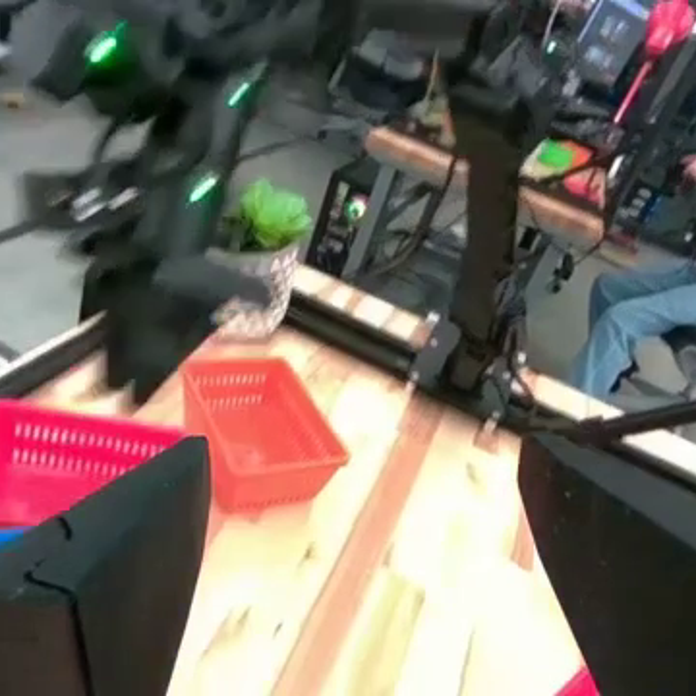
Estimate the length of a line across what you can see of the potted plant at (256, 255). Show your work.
True size ≈ 18.7 cm
Endpoints: (233, 337), (276, 188)
Size in pixels = √((276 − 233)² + (337 − 188)²) = 155 px
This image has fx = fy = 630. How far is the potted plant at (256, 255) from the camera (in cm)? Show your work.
Depth = focal length × true size / size in pixels = 630 × 18.7 / 155 = 76.0 cm
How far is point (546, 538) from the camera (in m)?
0.10
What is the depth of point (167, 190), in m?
0.32
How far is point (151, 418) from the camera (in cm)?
61.7
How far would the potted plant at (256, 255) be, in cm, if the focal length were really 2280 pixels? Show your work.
Depth = focal length × true size / size in pixels = 2280 × 18.7 / 155 = 275.1 cm
